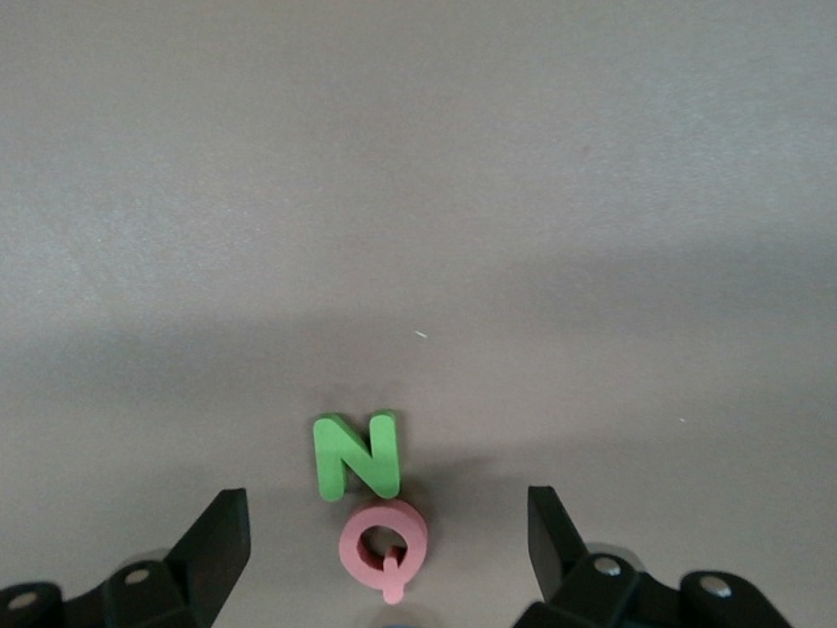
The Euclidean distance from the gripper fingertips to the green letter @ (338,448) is 0.032 metres.
